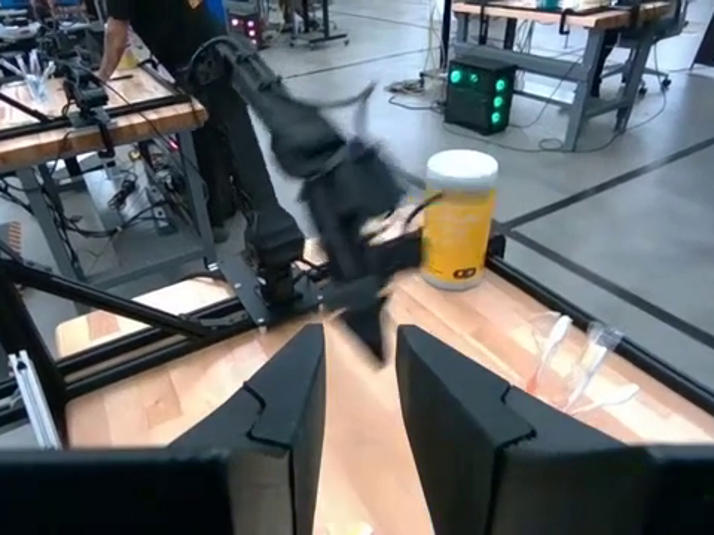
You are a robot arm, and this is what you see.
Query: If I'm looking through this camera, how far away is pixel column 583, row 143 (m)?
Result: 3.511 m
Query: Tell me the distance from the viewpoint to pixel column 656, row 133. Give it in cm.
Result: 363.2 cm
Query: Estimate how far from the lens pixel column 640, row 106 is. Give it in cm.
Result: 408.1 cm
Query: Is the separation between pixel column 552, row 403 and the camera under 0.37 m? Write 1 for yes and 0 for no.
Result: 0
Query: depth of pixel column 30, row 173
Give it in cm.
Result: 156.1 cm
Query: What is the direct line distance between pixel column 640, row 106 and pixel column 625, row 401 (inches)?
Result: 166.3 in
